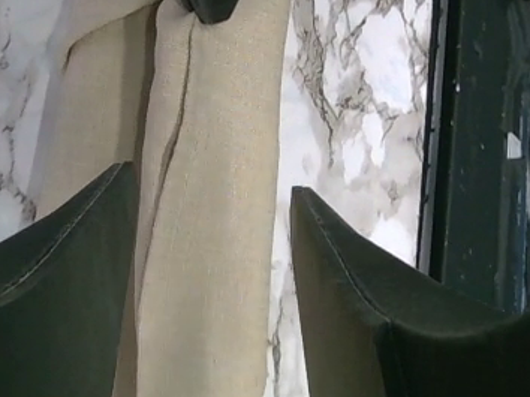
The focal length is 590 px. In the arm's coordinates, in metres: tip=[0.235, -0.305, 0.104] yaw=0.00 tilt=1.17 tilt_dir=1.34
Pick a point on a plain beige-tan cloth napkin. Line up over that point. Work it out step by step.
Plain beige-tan cloth napkin: at (165, 90)
Where the gripper would land: (110, 223)
Offset right in the picture ≈ 0.008 m
Offset up in the picture ≈ 0.045 m
Picture right, in the arm's axes = (cos(yaw), sin(yaw)) = (cos(0.00), sin(0.00)) = (1.000, 0.000)
Picture up, in the arm's axes = (-sin(yaw), cos(yaw)) = (0.000, 1.000)
Move = offset right × picture right + offset up × picture up = 0.008 × (1.000, 0.000) + 0.045 × (0.000, 1.000) = (0.008, 0.045) m
New position = tip + move = (0.235, -0.305) + (0.008, 0.045) = (0.243, -0.260) m
Distance to move = √(0.008² + 0.045²) = 0.046 m
Lined up to begin with (within 0.02 m)? 0.046 ≥ 0.02, so no
